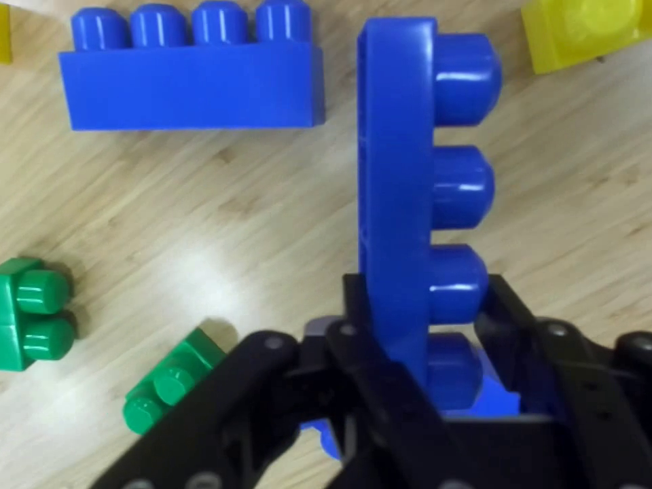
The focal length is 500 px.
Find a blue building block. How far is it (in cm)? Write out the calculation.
Pixel: (150, 82)
Endpoints: (61, 68), (322, 63)
Apparent size = sqrt((322 - 61)^2 + (68 - 63)^2) = 261 px
True size: about 12.6 cm
Distance = focal length * true size / apparent size = 500 * 12.6 / 261 = 24.1 cm
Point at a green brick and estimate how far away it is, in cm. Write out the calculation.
Pixel: (24, 289)
Endpoints: (20, 258), (36, 360)
Apparent size = sqrt((36 - 20)^2 + (360 - 258)^2) = 103 px
True size: about 6.2 cm
Distance = focal length * true size / apparent size = 500 * 6.2 / 103 = 30.1 cm
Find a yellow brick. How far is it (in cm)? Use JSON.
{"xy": [578, 29], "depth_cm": 17.9}
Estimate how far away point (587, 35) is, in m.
0.18
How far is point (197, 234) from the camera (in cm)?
28.6
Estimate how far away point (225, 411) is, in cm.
9.5
